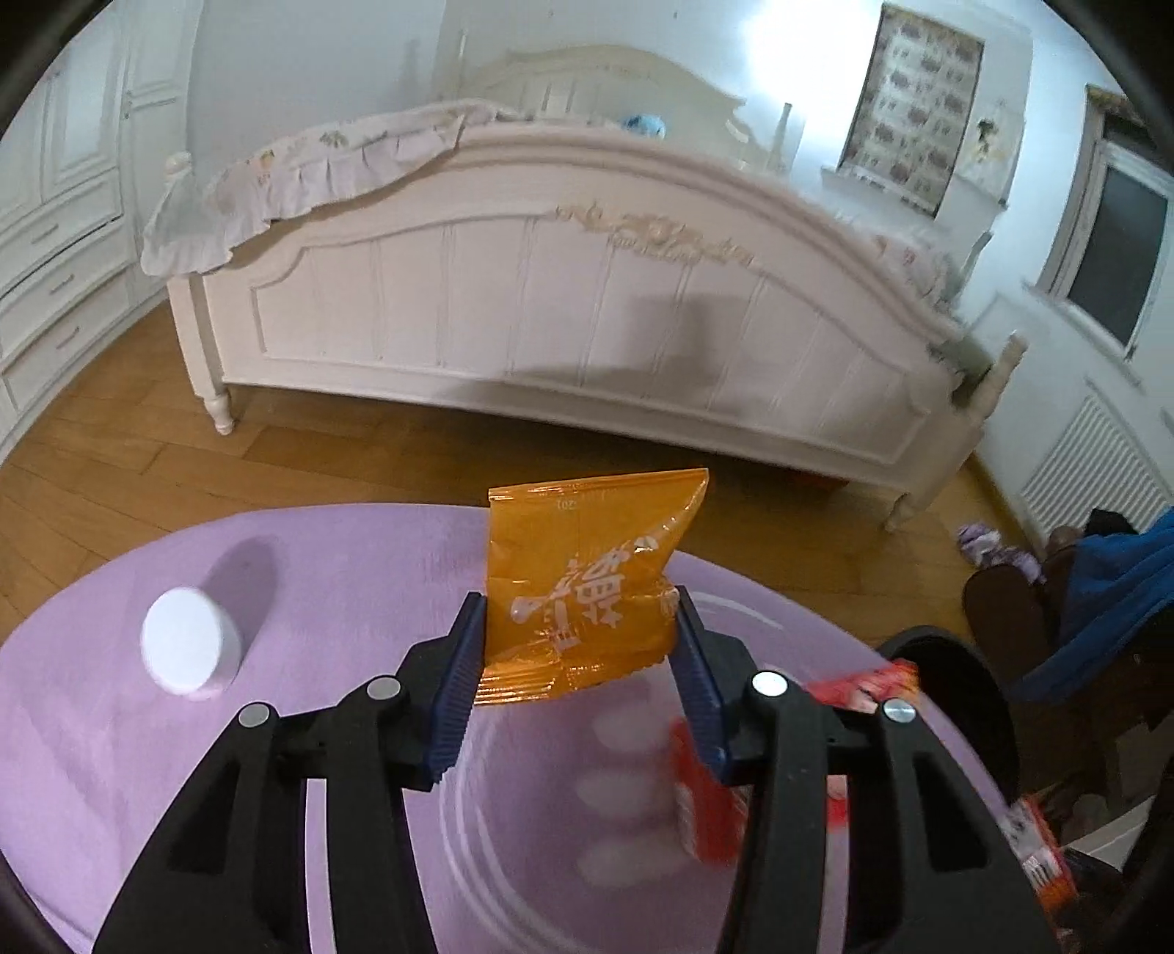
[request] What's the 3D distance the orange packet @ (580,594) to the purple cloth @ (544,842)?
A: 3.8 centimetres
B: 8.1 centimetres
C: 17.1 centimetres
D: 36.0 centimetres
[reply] B: 8.1 centimetres
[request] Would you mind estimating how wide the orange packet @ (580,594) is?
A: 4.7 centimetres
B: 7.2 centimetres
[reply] A: 4.7 centimetres
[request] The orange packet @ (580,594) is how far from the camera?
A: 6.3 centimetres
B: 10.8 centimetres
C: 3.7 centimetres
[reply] B: 10.8 centimetres
